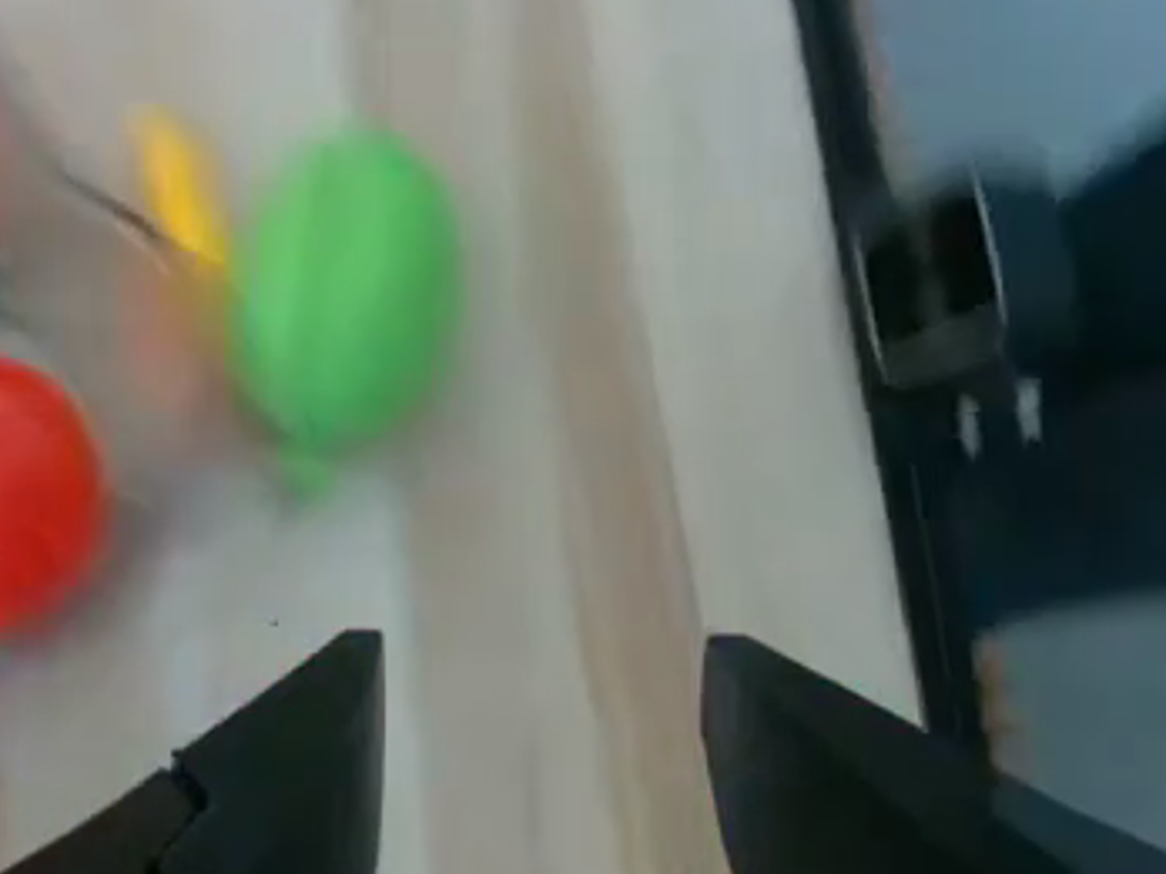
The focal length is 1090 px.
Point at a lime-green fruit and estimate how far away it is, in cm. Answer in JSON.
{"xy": [346, 259], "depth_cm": 22.4}
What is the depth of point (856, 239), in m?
0.316
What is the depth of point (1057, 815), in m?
0.069
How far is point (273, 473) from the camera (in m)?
0.256
